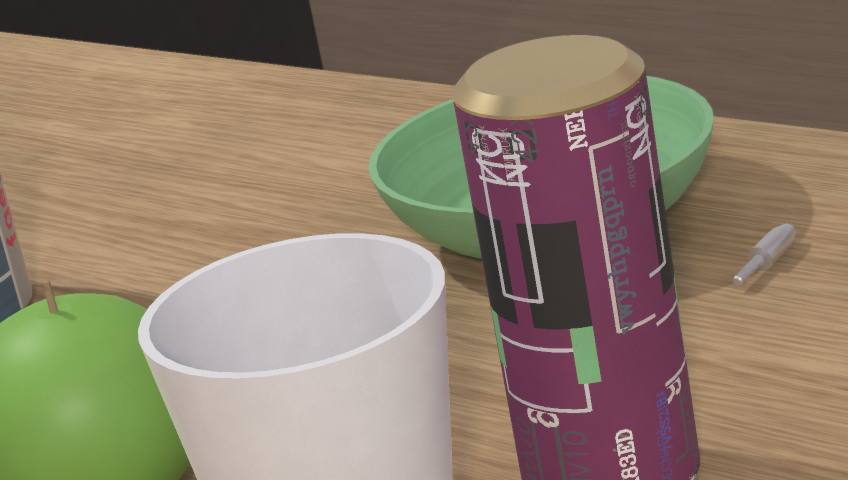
The plug at column 766, row 252 is how far from the camera, in mm? No need to be exact. Number only.
743
Looking at this photo, what's the depth of the can at column 578, row 260, in mm? No need to be exact. Number only.
577
For the log: distance between the plug at column 766, row 252 and the can at column 578, row 260, in mm? No need to be exact. Number only.
183
I want to know how far the point at column 668, row 295 is from the camera. Use mm. No need to be exact. Number only.
597
How far from the camera would you say the point at column 600, row 409 is, in mm? No need to be exact. Number only.
596
How far off is the point at column 439, row 46 from whoever took this picture, in mm? No need to be exact. Number only.
3381
Quick one: depth of the point at column 605, row 148, in mm? No need to be exact. Number only.
567
